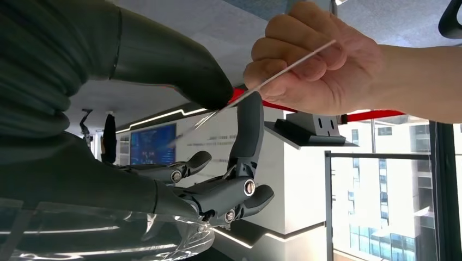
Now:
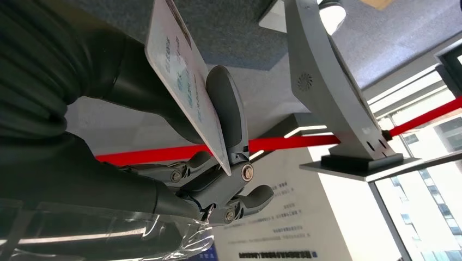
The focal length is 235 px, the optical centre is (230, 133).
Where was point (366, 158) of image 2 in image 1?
[311, 132]
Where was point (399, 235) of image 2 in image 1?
[331, 205]
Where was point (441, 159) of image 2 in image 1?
[390, 154]
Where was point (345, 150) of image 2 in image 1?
[298, 119]
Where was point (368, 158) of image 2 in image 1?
[312, 132]
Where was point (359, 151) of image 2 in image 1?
[308, 124]
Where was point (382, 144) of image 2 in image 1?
[332, 125]
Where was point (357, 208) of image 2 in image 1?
[306, 174]
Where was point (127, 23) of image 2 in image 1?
out of view
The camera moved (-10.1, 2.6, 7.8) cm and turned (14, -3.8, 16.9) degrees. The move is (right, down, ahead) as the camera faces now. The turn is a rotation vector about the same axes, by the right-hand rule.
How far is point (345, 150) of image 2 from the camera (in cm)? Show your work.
Match in image 1: (298, 119)
Lens distortion: small
With the camera's turn undone = (298, 119) rotated by (-14, 3.8, -16.9) degrees = (317, 154)
Parallax in x = 317 - 345 = -28 px
Pixels from centre = 317 - 230 = 87 px
Depth = (focal length × move right - pixels from centre × move ahead) / parallax = (235 × (-10.1) - 87 × 7.8) / (-28) = (-2373.5 - 678.6) / (-28) = -3052.1 / (-28) = 109.0 cm
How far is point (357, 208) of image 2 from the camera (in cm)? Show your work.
Match in image 1: (306, 174)
Lens distortion: small
With the camera's turn undone = (306, 174) rotated by (-14, 3.8, -16.9) degrees = (347, 209)
Parallax in x = 347 - 357 = -10 px
Pixels from centre = 347 - 230 = 117 px
Depth = (focal length × move right - pixels from centre × move ahead) / parallax = (235 × (-10.1) - 117 × 7.8) / (-10) = (-2373.5 - 912.6) / (-10) = -3286.1 / (-10) = 328.6 cm
